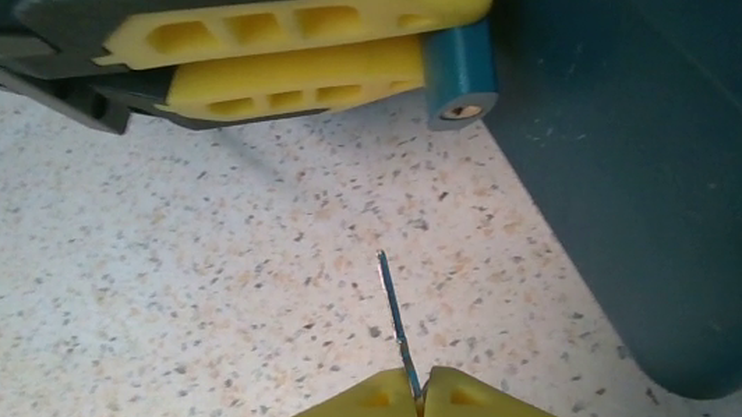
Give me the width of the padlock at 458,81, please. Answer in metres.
About 0.013 m

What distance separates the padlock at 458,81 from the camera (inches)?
About 3.9 in

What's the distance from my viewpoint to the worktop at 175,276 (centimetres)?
About 20.2 cm

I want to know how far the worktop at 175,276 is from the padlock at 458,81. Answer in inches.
About 5.9 in

